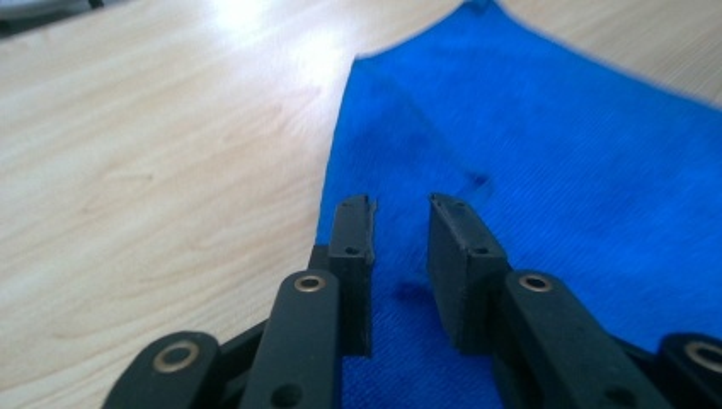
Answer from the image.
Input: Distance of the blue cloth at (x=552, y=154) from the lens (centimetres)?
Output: About 17.7 cm
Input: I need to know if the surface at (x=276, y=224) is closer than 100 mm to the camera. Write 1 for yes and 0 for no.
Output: 0
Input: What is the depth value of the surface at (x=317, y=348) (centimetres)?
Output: About 5.3 cm
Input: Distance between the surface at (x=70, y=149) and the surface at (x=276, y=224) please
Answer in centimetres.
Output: About 12.2 cm
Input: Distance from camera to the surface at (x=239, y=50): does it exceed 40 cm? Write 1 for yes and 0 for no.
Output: 0
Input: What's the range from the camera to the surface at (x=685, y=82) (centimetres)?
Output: About 20.9 cm
